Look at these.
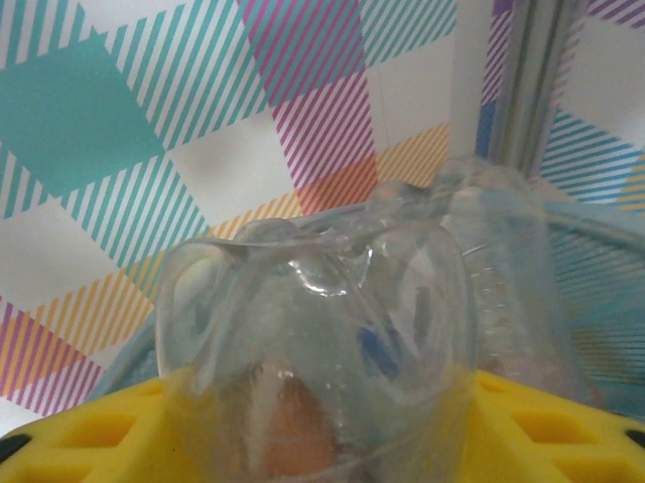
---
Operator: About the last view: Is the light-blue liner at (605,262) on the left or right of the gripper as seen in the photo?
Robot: It's right for the light-blue liner at (605,262).
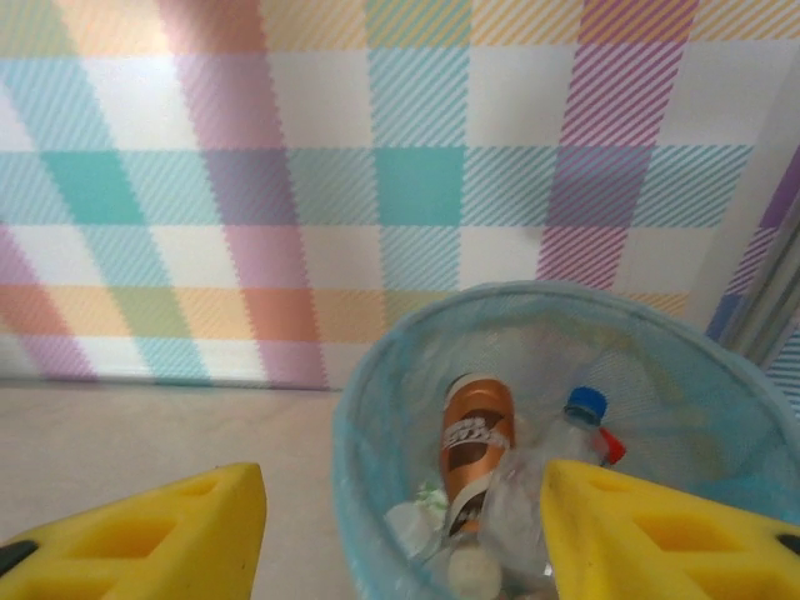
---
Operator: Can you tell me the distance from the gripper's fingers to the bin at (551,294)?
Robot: The gap is 32.1 cm.
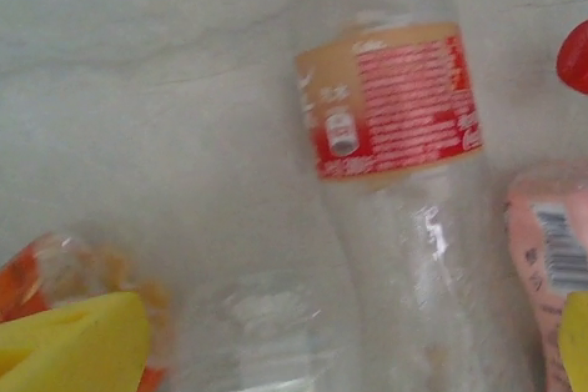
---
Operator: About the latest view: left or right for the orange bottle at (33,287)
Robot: My answer: left.
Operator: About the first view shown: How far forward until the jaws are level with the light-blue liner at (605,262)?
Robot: Estimated 8.0 cm.
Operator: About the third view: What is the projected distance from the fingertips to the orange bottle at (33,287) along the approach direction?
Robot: Roughly 3.7 cm ahead of the tips.
